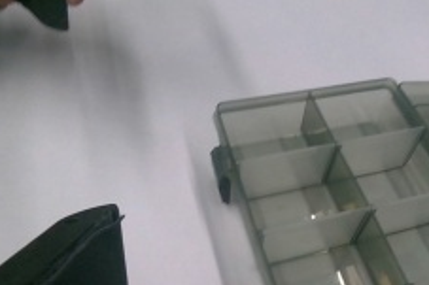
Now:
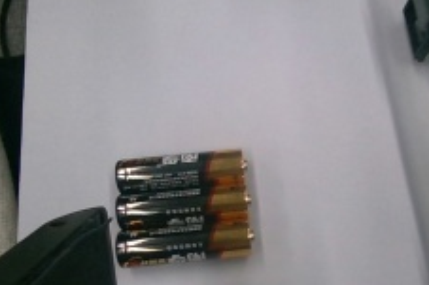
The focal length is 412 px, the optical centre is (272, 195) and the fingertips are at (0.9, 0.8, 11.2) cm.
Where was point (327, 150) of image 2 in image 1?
[165, 274]
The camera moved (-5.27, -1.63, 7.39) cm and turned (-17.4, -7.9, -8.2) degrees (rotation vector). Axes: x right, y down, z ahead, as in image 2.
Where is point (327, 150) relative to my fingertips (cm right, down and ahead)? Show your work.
Match in image 1: (165, 274)
Lens distortion: small
Without the rotation = (165, 274) rotated by (17.4, 7.9, 8.2) degrees = (224, 136)
Parallax in x = 224 - 327 = -103 px
Pixels from centre = 224 - 272 = -48 px
Depth = (focal length * move right - pixels from centre * move ahead) / parallax = (412 * (-5.27) - (-48) * 7.39) / (-103) = (-2171.24 - (-354.72)) / (-103) = -1816.52 / (-103) = 17.6 cm
Right of the camera = (x - centre x) * depth / focal length = (327 - 272) * 17.6 / 412 = 2.3 cm
Down from the camera = (y - centre y) * depth / focal length = (150 - 195) * 17.6 / 412 = -1.9 cm
Offset = (right, down, depth) - fingertips = (2.3, -1.9, 17.6) - (0.9, 0.8, 11.2) = (1.4, -2.7, 6.4) cm
Is that point where the fingertips would close? no
